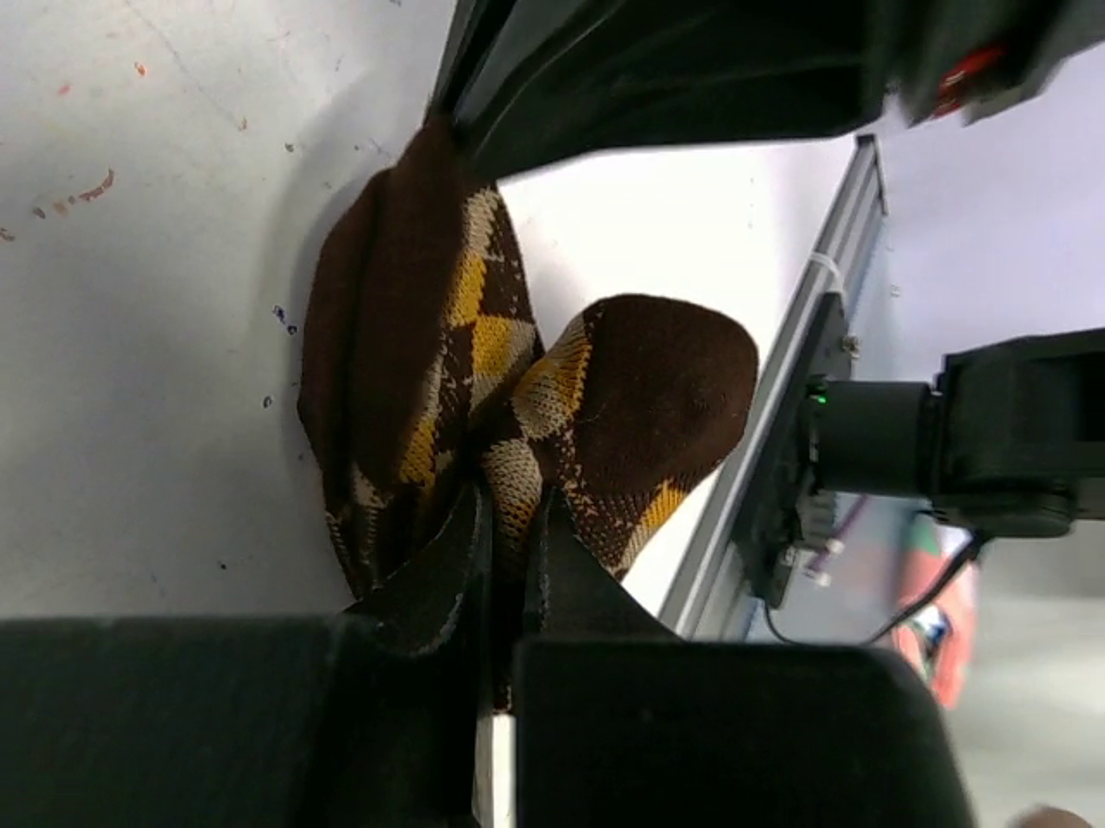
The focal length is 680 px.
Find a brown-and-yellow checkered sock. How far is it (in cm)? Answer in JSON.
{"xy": [420, 332], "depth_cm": 12.1}
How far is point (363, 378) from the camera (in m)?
0.124
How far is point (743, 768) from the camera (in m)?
0.029
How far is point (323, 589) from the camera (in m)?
0.139
